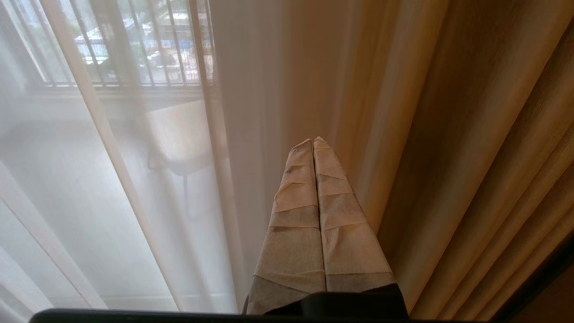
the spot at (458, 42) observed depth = 40.3 centimetres
